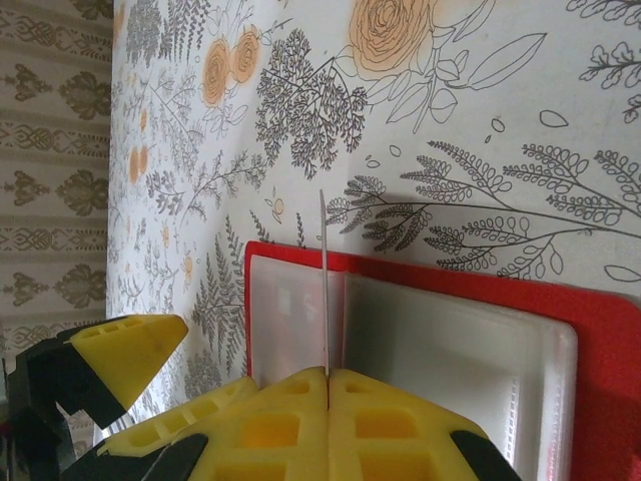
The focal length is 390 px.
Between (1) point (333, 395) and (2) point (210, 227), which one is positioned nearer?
(1) point (333, 395)

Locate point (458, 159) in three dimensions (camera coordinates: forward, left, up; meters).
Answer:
(0.108, -0.037, 0.022)

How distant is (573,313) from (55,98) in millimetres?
667

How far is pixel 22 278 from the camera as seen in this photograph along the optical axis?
54.3 cm

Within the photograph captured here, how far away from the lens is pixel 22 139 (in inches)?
20.75

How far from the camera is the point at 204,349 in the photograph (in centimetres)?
25.4

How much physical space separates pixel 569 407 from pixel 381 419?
0.133 feet

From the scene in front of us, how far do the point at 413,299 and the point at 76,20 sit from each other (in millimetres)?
666

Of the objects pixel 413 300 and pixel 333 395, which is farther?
pixel 413 300

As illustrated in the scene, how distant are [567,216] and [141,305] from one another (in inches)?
15.16

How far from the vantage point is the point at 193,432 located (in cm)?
6.4

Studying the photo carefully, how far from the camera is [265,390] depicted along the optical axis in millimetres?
80

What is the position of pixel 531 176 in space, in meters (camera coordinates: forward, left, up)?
(0.093, -0.050, 0.015)

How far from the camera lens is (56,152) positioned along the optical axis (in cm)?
55.1

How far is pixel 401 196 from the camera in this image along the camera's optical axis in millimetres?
125

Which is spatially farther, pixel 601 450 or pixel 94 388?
pixel 94 388

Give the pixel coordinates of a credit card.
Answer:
(325, 271)

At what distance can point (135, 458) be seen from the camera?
13.2 cm
